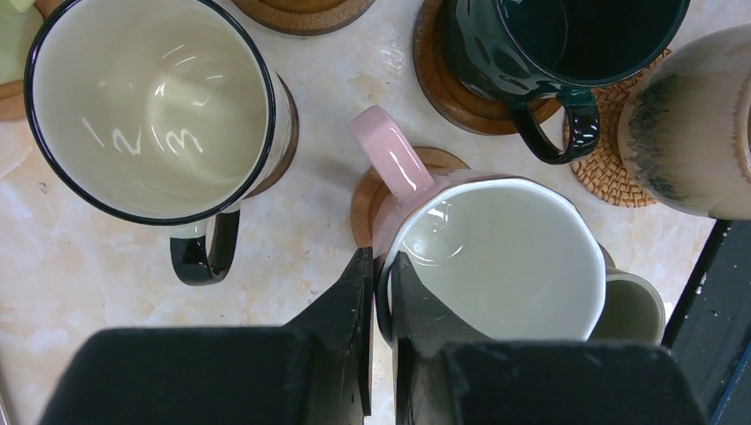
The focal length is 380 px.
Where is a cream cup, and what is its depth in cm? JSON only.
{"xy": [151, 101], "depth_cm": 21.8}
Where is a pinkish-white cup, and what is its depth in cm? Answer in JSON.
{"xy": [500, 257], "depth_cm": 17.4}
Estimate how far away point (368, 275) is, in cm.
12.0
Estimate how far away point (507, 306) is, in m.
0.166
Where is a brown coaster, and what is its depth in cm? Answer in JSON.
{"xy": [365, 199], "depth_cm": 24.5}
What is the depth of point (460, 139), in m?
0.252
